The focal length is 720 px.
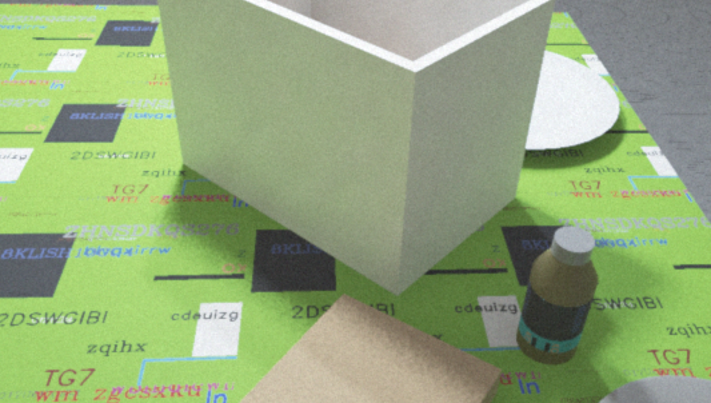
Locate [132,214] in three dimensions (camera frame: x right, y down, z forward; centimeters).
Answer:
(-21.9, 1.3, 72.2)

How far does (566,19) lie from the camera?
1134 millimetres

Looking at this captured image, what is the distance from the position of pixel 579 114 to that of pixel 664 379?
1.388 feet

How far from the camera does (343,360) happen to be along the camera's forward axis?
54.2 cm

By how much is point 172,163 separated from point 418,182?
32.9cm

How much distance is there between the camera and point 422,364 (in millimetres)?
540

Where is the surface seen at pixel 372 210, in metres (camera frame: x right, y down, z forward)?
(0.015, 0.007, 0.606)

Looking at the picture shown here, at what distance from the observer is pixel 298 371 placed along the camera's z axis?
53.3 centimetres

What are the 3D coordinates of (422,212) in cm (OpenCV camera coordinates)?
(5.6, 1.0, 60.5)

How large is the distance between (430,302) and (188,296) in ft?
0.691

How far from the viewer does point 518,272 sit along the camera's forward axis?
0.665 metres

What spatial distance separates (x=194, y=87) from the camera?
2.321ft

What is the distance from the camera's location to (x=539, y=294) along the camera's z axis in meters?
0.545

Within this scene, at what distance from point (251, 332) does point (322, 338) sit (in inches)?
2.89

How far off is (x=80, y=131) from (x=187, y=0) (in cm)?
26.8

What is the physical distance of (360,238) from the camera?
2.085 ft

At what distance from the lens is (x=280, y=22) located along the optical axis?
577 millimetres
